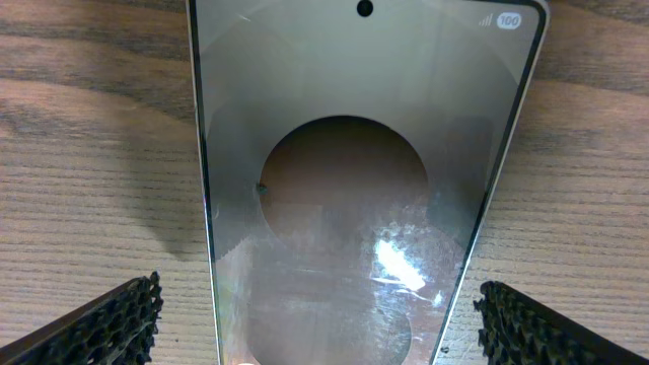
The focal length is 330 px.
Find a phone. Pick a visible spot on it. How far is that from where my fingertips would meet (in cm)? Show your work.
Where the fingertips would meet: pixel (323, 299), depth ≈ 9.5 cm
Phone: pixel (359, 94), depth ≈ 8.4 cm
Forward = object depth - fingertip depth = 8.4 - 9.5 = -1.1 cm
Right of the fingertips ≈ 0.9 cm
Down from the fingertips ≈ -5.6 cm
Total distance = sqrt(forward^2 + right^2 + down^2) = sqrt((-1.1)^2 + 0.9^2 + (-5.6)^2) = 5.8 cm
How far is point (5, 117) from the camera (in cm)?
9.1
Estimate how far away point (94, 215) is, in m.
0.104
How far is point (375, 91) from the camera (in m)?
0.084
